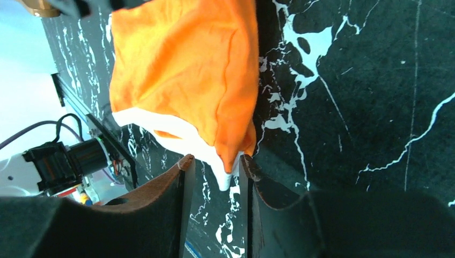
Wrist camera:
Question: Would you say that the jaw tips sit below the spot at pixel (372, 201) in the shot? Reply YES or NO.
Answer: NO

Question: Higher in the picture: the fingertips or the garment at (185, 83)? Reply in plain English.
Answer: In the picture, the garment at (185, 83) appears higher than the fingertips.

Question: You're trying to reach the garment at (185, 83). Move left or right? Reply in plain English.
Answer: Left!

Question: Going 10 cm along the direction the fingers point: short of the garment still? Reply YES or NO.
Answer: NO

